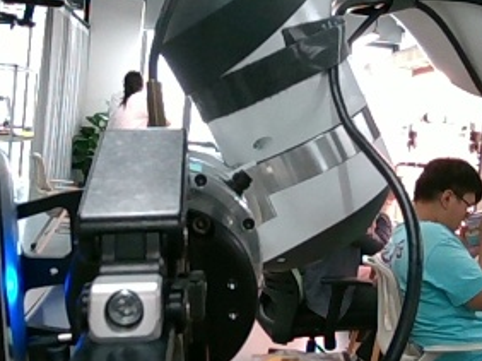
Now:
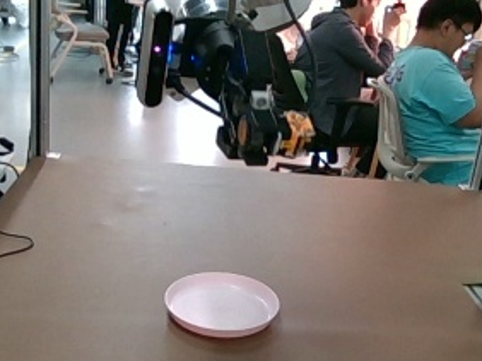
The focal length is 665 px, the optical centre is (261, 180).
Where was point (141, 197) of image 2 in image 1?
out of view
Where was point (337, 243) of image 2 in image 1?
out of view
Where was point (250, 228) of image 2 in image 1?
out of view
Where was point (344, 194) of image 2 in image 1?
out of view
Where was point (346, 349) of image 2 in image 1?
out of view
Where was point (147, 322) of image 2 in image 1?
out of view
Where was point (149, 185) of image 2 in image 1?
out of view
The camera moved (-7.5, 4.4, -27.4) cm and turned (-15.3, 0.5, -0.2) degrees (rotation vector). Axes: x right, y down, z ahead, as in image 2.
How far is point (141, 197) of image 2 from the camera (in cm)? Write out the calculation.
Match in image 1: out of view, so can't triangulate
Depth ≈ 152.4 cm
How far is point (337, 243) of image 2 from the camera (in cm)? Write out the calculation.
Match in image 1: out of view, so can't triangulate
Depth ≈ 139.9 cm
